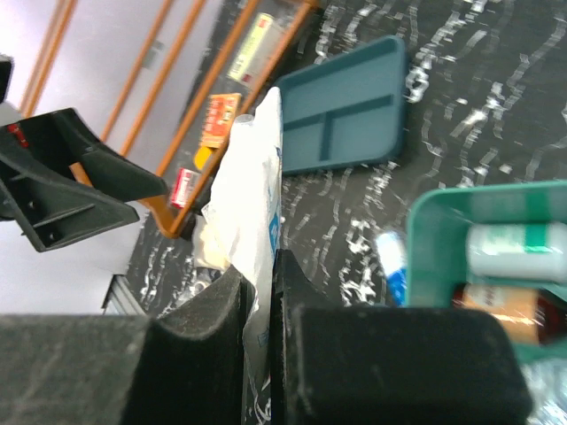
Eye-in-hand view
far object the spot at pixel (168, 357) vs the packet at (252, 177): The packet at (252, 177).
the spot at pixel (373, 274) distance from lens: 39.4 centimeters.
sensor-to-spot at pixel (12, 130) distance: 27.3 centimeters.
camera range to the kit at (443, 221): 26.9 centimeters.
